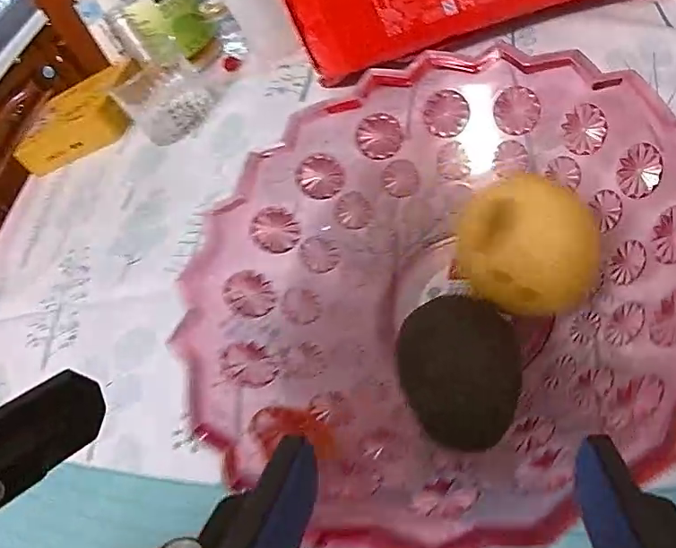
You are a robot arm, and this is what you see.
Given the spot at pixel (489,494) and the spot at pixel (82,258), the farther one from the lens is the spot at pixel (82,258).
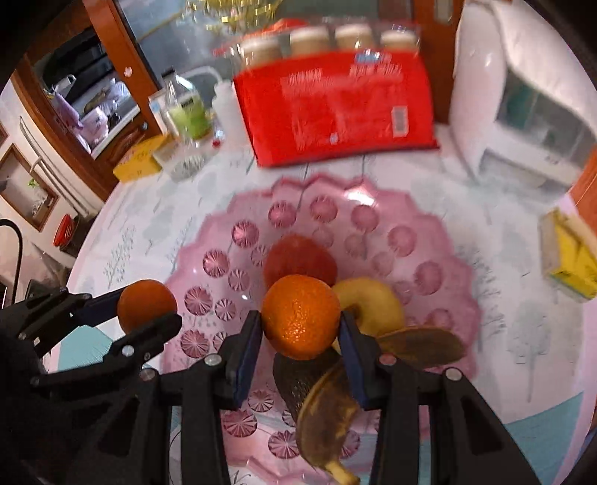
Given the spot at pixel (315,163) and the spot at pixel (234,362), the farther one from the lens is the spot at pixel (315,163).
